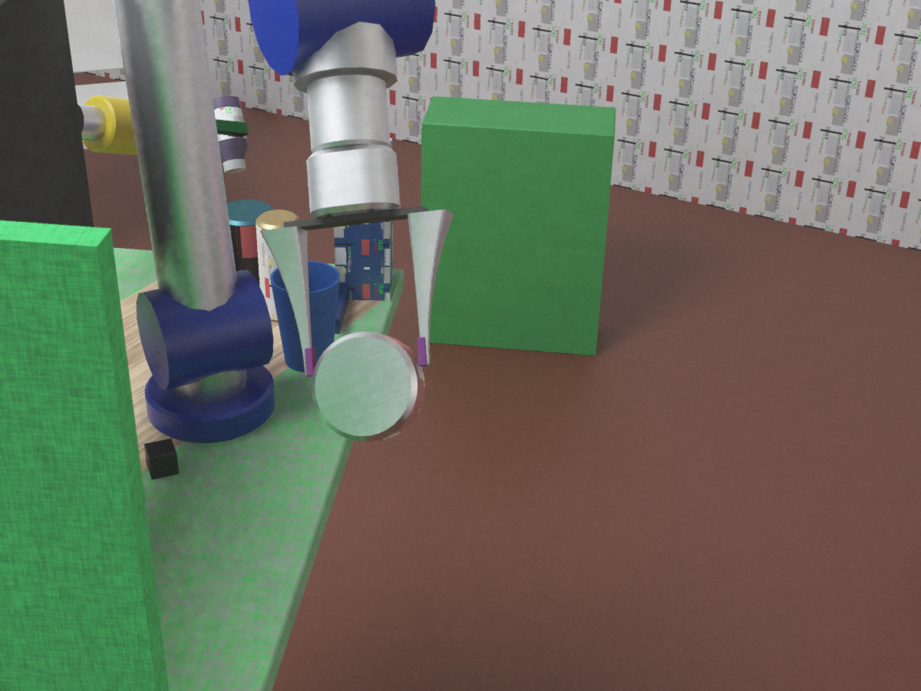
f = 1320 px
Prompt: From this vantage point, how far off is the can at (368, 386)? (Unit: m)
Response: around 1.02 metres

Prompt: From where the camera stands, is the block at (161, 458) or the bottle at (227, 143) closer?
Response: the block

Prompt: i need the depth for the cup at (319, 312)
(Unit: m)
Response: around 1.51 metres

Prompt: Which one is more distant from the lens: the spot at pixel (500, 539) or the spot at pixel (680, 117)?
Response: the spot at pixel (680, 117)

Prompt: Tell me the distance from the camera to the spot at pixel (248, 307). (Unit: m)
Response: around 1.40 metres

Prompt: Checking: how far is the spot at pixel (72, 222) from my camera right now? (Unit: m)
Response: around 1.34 metres

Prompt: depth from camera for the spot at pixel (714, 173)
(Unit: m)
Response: around 4.15 metres

